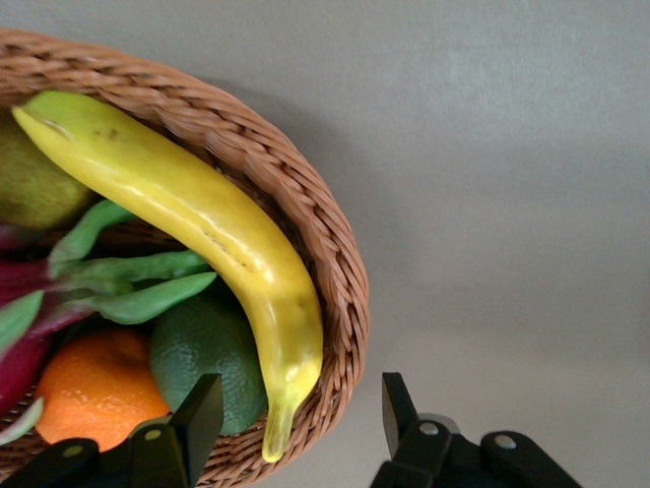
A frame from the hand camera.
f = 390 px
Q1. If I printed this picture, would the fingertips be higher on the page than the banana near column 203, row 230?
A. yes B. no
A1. B

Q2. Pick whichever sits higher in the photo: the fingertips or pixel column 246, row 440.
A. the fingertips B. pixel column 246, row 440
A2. A

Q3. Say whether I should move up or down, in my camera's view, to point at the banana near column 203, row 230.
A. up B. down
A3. A

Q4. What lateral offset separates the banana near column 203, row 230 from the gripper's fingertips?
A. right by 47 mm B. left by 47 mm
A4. B

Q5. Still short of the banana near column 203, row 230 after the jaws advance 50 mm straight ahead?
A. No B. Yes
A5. A

